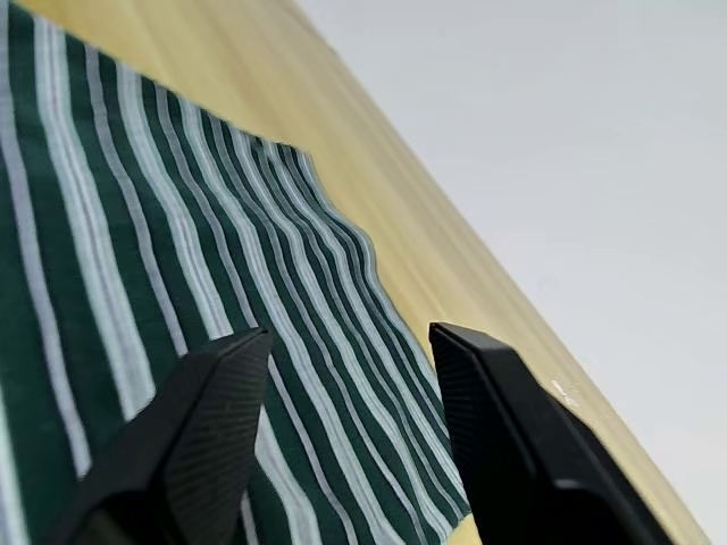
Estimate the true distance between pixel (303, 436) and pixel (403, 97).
Approximately 23.1 inches

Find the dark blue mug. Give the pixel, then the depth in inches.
I can't find the dark blue mug in this picture.

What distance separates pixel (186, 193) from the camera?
Approximately 7.1 inches

